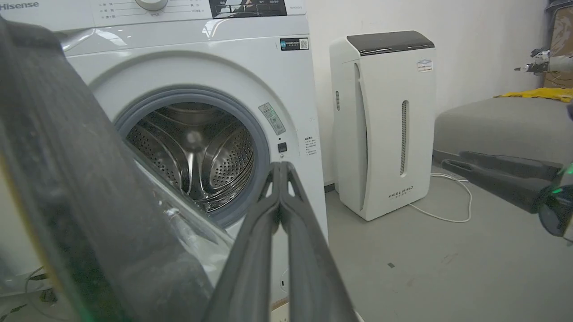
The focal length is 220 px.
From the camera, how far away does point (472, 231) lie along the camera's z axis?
2.644 feet

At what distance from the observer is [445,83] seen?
4.481 feet

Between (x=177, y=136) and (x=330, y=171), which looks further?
(x=330, y=171)

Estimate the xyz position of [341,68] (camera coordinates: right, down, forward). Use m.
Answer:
(0.219, -0.326, 0.827)

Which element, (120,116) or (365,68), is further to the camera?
(365,68)

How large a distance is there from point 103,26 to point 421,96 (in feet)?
3.211

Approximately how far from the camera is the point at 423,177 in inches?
38.78

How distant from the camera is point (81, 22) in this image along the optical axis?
13.49 inches

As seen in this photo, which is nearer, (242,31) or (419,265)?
(242,31)

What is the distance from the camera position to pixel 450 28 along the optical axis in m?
1.264

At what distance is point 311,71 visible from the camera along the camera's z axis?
0.494 m

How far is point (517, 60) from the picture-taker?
1.528 metres

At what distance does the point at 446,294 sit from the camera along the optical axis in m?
0.605

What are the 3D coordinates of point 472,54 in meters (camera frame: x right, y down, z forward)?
(1.235, -0.658, 1.372)

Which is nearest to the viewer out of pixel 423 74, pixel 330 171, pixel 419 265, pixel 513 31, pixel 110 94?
pixel 110 94

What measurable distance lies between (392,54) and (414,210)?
2.236 feet

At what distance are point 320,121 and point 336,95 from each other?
0.737 ft

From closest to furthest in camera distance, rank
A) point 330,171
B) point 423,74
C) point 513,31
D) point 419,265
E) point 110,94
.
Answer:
point 110,94, point 419,265, point 423,74, point 330,171, point 513,31

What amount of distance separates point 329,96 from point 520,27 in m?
1.669

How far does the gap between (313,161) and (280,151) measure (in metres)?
0.088

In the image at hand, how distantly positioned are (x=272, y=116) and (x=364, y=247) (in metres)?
0.641

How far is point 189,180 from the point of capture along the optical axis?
31.87 inches

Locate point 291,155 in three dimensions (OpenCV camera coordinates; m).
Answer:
(0.017, 0.003, 0.544)
